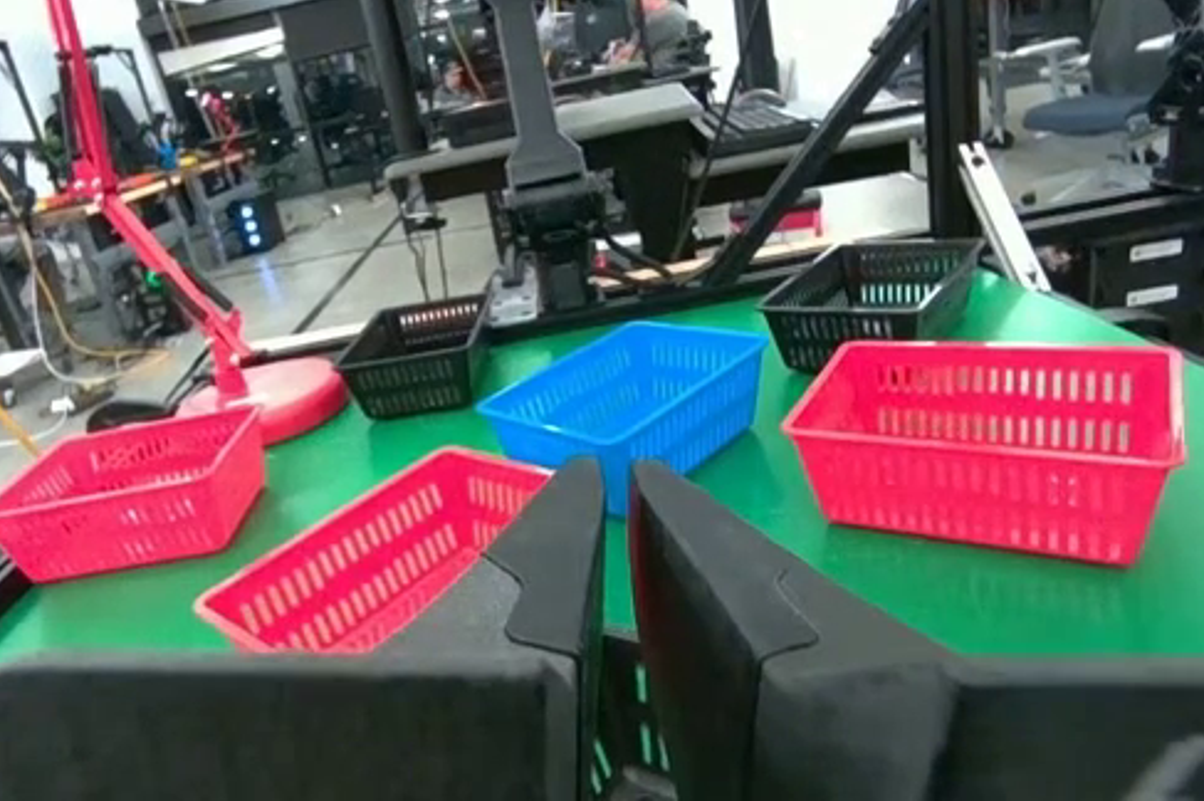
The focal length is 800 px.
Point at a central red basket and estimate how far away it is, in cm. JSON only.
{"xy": [330, 594], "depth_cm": 37.4}
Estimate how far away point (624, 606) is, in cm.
36.5
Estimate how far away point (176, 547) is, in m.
0.478
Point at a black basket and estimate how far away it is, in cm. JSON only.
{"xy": [886, 290], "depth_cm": 63.6}
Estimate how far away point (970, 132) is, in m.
0.697
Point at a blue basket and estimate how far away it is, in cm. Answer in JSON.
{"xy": [584, 401], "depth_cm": 52.6}
